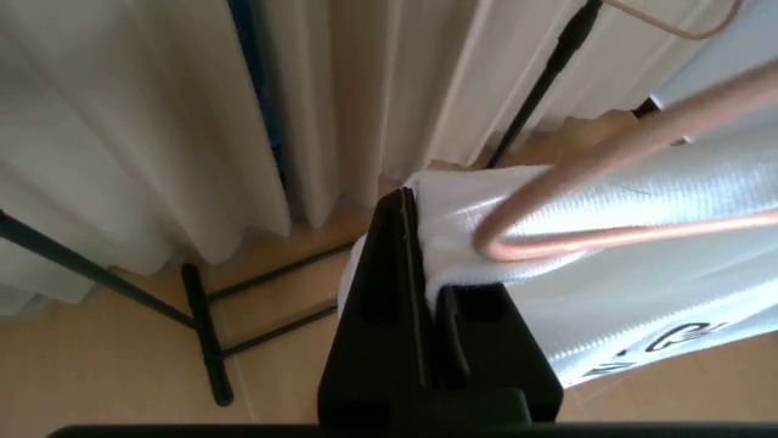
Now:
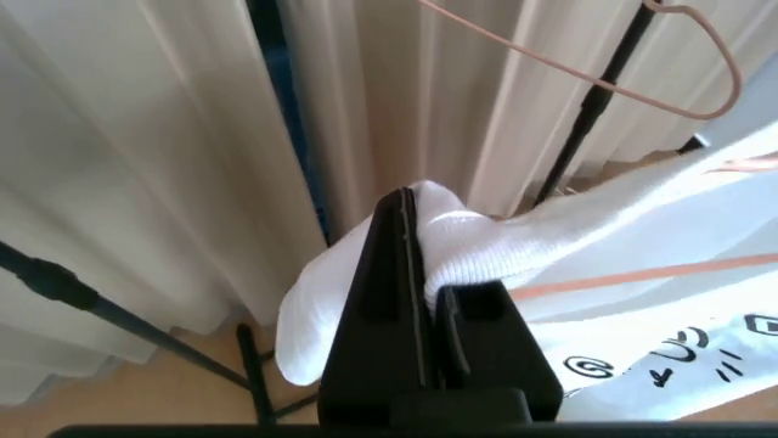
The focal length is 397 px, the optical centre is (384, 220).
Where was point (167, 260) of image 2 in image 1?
[101, 191]
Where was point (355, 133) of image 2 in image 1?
[316, 61]
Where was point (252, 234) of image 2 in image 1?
[199, 168]
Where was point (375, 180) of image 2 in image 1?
[335, 121]
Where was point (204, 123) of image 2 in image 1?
[141, 30]
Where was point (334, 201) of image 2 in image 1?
[291, 137]
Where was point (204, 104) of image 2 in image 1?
[140, 5]
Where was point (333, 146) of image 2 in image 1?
[291, 73]
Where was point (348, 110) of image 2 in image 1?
[309, 32]
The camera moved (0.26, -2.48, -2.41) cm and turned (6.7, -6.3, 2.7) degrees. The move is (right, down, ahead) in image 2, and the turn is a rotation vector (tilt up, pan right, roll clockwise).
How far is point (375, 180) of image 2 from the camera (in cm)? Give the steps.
In image 1: (335, 121)
Lens distortion: small
With the camera's turn undone = (335, 121) rotated by (-6.7, 6.3, -2.7) degrees = (376, 171)
Disparity in y = 171 - 180 = -9 px, too small to triangulate
Estimated depth ≈ 94.0 cm
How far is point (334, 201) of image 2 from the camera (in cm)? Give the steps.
In image 1: (291, 137)
Lens distortion: small
With the camera's turn undone = (291, 137) rotated by (-6.7, 6.3, -2.7) degrees = (335, 189)
Disparity in y = 189 - 201 = -12 px
Pixels from centre = 189 - 220 = -31 px
Depth = (focal length · move down - pixels from centre · move ahead) / disparity = (397 · (-2.48) - (-31) · (-2.41)) / (-12) = (-984.56 - 74.71) / (-12) = -1059.27 / (-12) = 88.3 cm
